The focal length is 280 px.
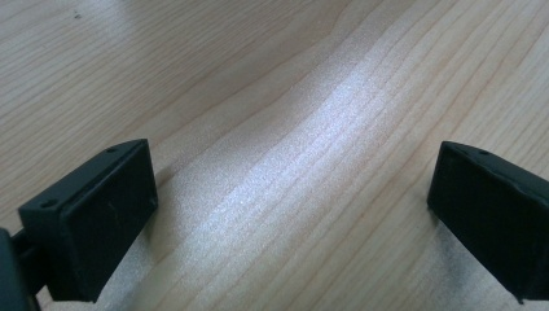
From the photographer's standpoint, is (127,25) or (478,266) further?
(127,25)

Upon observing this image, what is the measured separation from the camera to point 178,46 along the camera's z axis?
0.134 meters

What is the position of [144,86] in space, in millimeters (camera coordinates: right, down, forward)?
(-59, -31, 126)

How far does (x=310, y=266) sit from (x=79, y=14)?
0.162m

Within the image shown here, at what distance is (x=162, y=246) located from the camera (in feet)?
0.336

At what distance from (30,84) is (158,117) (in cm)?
6.4

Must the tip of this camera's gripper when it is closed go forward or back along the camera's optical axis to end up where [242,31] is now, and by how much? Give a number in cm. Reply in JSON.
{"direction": "forward", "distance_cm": 2.4}

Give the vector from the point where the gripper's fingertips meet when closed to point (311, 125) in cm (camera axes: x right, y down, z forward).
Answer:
(0.6, -2.0, 0.6)

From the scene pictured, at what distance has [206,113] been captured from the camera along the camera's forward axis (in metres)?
0.122

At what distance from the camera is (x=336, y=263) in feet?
0.329

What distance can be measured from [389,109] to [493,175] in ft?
0.191

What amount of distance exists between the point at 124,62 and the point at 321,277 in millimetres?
126

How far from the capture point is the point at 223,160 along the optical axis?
0.373ft

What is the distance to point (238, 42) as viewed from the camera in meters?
0.135

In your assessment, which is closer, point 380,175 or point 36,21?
point 380,175

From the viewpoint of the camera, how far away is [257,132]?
0.116 metres

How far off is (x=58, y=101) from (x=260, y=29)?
9.8cm

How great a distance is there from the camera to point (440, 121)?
0.118 metres

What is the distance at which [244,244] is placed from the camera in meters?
0.103

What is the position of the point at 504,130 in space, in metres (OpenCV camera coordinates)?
(0.095, -0.011, 0.115)

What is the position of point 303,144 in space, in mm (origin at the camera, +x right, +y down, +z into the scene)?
(12, -5, 117)

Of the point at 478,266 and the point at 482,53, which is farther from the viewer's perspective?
the point at 482,53

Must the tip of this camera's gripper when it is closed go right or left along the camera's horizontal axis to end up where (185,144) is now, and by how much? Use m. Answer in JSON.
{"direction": "left", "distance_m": 0.046}

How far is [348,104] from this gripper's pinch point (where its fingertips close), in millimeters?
39

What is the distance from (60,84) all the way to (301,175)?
0.381 feet
